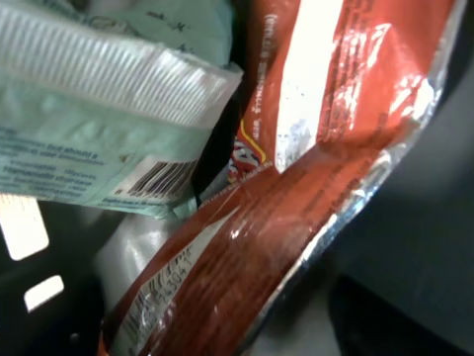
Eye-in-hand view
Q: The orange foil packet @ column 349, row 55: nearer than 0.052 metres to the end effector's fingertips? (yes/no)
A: no
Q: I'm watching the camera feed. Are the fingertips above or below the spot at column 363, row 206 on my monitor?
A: below
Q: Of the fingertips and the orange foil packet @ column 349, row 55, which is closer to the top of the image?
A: the orange foil packet @ column 349, row 55
